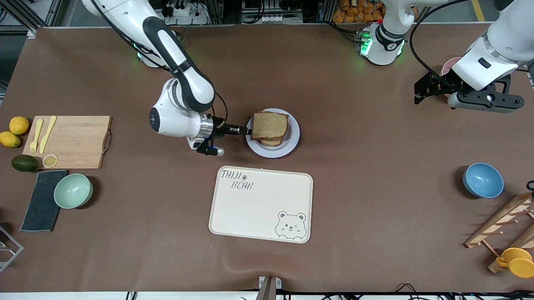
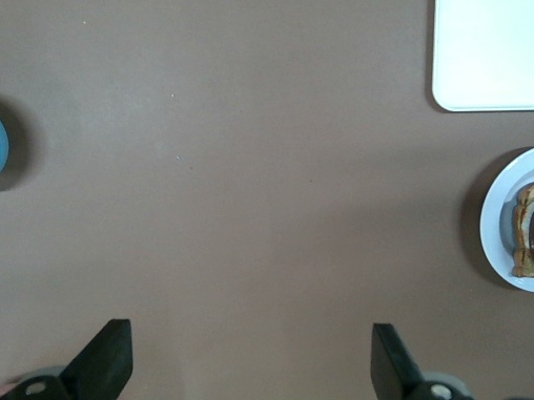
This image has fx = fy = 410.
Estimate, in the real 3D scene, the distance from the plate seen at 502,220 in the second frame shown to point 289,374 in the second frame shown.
~15.6 inches.
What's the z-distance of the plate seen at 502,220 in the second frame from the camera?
~22.8 inches.
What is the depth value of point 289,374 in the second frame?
~25.1 inches.
